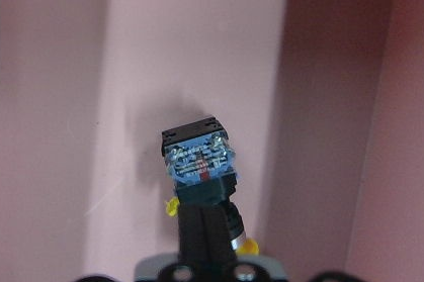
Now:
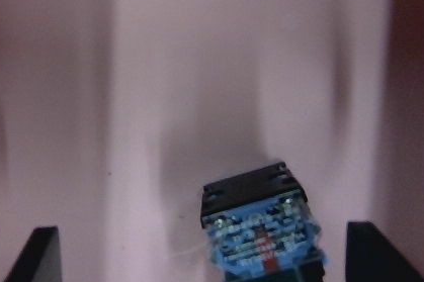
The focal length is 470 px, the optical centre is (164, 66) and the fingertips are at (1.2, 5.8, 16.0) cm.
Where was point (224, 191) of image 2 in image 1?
[176, 133]
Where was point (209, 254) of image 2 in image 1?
[167, 170]
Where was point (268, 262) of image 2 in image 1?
[203, 174]
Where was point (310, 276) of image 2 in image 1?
[227, 183]
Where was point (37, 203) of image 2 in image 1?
[43, 140]
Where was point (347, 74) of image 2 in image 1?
[255, 62]
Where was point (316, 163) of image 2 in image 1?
[234, 118]
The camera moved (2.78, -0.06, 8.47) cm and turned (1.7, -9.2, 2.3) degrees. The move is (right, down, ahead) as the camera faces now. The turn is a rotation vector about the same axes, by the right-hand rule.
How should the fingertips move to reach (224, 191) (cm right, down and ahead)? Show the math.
Same point in image 1: (176, 133)
Lens distortion: small
Without the rotation = (176, 133) rotated by (-1.7, 9.2, -2.3) degrees = (256, 147)
Shift in y = 147 − 191 = -44 px
Pixels from centre = 147 − 66 = 81 px
Depth = (focal length × move down − pixels from centre × move ahead) / shift = (470 × (-0.06) − 81 × 8.47) / (-44) = (-28.2 − 686.07) / (-44) = -714.27 / (-44) = 16.2 cm
Right of the camera = (x − centre x) × depth / focal length = (224 − 164) × 16.2 / 470 = 2.1 cm
Down from the camera = (y − centre y) × depth / focal length = (191 − 66) × 16.2 / 470 = 4.3 cm
From the fingertips = (right, down, depth) − fingertips = (2.1, 4.3, 16.2) − (1.2, 5.8, 16.0) = (0.9, -1.5, 0.2) cm
Between the fingers? maybe
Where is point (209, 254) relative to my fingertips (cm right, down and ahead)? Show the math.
Same point in image 1: (167, 170)
Lens distortion: small
Without the rotation = (167, 170) rotated by (-1.7, 9.2, -2.3) degrees = (248, 185)
Shift in y = 185 − 254 = -69 px
Pixels from centre = 185 − 66 = 119 px
Depth = (focal length × move down − pixels from centre × move ahead) / shift = (470 × (-0.06) − 119 × 8.47) / (-69) = (-28.2 − 1007.93) / (-69) = -1036.13 / (-69) = 15.0 cm
Right of the camera = (x − centre x) × depth / focal length = (209 − 164) × 15.0 / 470 = 1.4 cm
Down from the camera = (y − centre y) × depth / focal length = (254 − 66) × 15.0 / 470 = 6.0 cm
From the fingertips = (right, down, depth) − fingertips = (1.4, 6.0, 15.0) − (1.2, 5.8, 16.0) = (0.2, 0.2, -1.0) cm
Between the fingers? yes
